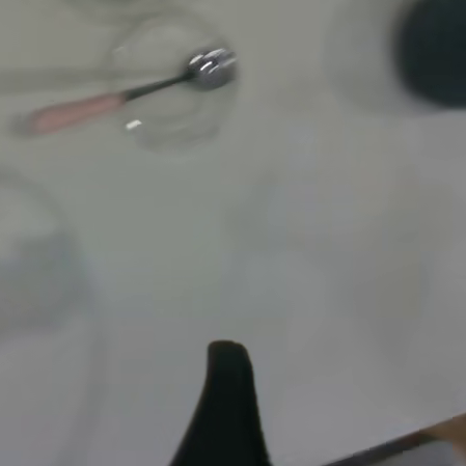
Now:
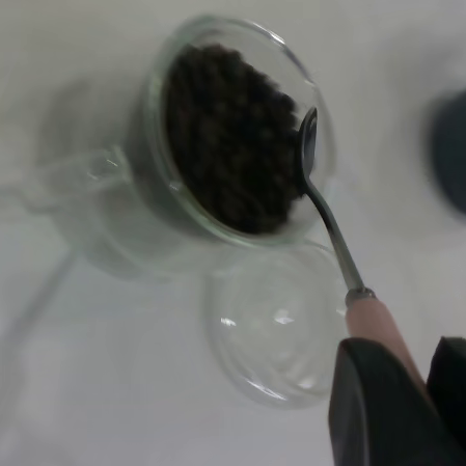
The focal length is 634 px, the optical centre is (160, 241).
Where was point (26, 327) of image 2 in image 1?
out of view
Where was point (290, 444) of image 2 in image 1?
[164, 190]
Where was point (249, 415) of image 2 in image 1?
[138, 154]
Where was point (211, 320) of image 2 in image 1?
[131, 72]
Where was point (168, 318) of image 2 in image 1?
[96, 55]
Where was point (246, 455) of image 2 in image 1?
[124, 179]
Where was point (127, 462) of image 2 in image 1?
[28, 136]
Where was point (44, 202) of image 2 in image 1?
out of view
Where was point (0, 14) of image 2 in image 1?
out of view
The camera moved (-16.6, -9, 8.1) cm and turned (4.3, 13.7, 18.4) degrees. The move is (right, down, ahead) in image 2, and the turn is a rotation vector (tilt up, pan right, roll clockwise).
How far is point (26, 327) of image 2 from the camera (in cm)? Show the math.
Same point in image 1: out of view, so can't triangulate
Depth by eye ≈ 26.5 cm
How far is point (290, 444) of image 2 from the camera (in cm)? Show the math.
Same point in image 1: (164, 190)
Lens distortion: small
With the camera's turn undone = (164, 190) rotated by (-4.3, -13.7, -18.4) degrees = (3, 262)
Disparity in x = 3 − 290 = -287 px
Pixels from centre = 3 − 160 = -157 px
Depth = (focal length × move right − pixels from centre × move ahead) ÷ disparity = (634 × (-16.6) − (-157) × 8.1) ÷ (-287) = (-10524.4 − (-1271.7)) ÷ (-287) = -9252.7 ÷ (-287) = 32.2 cm
